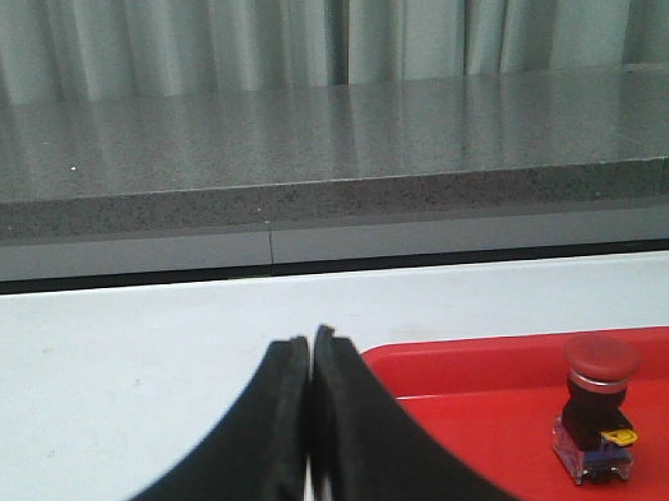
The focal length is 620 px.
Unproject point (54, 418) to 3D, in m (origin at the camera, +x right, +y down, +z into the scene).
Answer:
(-0.199, 0.119, 0.442)

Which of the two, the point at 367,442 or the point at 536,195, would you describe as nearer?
the point at 367,442

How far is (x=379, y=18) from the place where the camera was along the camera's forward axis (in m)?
1.055

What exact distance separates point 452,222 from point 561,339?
21.1 cm

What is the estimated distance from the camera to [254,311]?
1.878 feet

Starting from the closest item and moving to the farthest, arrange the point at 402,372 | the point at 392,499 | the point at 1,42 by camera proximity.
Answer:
the point at 392,499, the point at 402,372, the point at 1,42

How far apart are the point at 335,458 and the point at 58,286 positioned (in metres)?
0.625

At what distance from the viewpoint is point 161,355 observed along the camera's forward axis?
512mm

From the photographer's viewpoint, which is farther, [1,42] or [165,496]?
[1,42]

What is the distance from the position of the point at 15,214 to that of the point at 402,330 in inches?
15.36

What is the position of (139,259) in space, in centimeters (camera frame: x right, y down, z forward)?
(-20.0, 0.9, 63.6)

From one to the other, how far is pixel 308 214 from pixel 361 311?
0.379ft

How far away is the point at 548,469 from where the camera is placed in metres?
0.373

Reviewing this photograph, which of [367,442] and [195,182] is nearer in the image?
[367,442]

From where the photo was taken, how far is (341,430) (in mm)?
85

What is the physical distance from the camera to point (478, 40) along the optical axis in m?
1.072

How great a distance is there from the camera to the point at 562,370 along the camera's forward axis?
17.32 inches

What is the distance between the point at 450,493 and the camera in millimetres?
69

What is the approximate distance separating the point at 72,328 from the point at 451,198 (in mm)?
374

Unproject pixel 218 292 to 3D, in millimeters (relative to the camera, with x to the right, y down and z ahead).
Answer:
(-113, 41, 611)

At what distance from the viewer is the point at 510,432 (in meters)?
0.403

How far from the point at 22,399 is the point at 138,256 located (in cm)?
20.2

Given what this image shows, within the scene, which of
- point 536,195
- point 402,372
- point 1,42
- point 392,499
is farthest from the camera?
point 1,42
